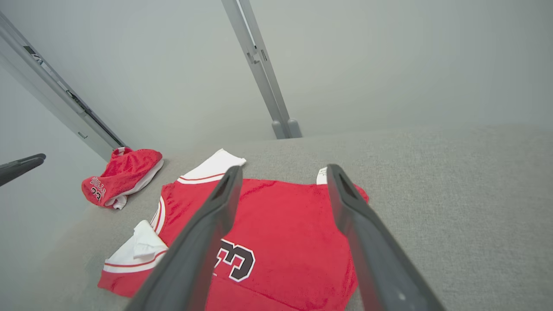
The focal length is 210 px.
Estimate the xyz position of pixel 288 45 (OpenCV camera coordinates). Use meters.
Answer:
(0.036, -0.326, 0.640)

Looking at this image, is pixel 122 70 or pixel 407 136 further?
pixel 122 70

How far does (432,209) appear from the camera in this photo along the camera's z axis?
0.918 feet

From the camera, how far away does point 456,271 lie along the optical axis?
224 mm

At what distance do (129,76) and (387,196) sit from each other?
3.480 ft

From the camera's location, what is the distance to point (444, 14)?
0.485 m

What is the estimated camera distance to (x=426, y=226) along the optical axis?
0.266 m

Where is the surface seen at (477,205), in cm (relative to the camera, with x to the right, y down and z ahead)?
(25.9, 6.7, 26.6)

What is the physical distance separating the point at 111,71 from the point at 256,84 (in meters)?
0.673

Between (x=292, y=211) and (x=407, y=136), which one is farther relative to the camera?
(x=407, y=136)

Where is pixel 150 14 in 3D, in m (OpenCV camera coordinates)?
(-0.417, -0.461, 0.687)

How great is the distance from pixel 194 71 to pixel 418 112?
78.4cm

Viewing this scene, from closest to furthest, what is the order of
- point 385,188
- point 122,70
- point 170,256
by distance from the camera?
point 170,256
point 385,188
point 122,70

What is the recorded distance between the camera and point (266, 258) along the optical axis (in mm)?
299

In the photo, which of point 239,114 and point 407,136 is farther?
point 239,114

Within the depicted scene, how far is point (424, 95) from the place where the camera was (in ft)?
2.045

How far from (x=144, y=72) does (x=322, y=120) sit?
29.47 inches

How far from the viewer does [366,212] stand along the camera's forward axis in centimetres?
7.9

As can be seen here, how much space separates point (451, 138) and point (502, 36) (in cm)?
35.8

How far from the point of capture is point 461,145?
0.345 meters

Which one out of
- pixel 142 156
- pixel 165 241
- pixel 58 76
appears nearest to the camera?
pixel 165 241

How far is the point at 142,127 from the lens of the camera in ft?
3.660

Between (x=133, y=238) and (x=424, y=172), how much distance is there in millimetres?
530
